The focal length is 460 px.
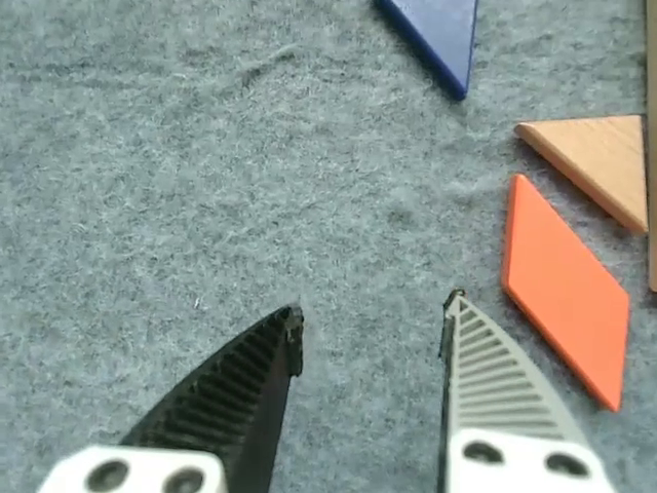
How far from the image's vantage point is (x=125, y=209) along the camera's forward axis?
6.42 inches

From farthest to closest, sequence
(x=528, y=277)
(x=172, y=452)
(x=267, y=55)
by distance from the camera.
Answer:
(x=267, y=55), (x=528, y=277), (x=172, y=452)

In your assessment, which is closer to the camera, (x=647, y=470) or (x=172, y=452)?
(x=172, y=452)

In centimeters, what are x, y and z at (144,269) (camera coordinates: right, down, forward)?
(-6.4, 0.8, 16.2)

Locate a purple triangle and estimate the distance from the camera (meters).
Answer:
(436, 30), 0.142 meters

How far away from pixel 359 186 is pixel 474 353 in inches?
2.72

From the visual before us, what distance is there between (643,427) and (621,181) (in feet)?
0.248

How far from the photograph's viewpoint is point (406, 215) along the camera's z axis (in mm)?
151

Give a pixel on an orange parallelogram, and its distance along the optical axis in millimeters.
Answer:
[564,282], 136 millimeters

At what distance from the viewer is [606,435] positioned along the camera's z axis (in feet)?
0.469

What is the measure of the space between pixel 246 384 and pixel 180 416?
16 mm

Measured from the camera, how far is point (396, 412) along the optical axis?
15.1 cm

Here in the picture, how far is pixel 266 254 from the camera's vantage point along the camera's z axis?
15.6cm

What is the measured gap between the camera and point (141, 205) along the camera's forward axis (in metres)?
0.162

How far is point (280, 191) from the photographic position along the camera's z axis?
15.6 cm

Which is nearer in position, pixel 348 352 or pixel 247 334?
pixel 247 334

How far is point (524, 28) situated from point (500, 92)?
21 mm

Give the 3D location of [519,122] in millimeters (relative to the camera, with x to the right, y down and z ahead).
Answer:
(60, -39, 147)

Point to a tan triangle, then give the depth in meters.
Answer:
(595, 159), 0.135 meters

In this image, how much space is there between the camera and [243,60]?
158 millimetres
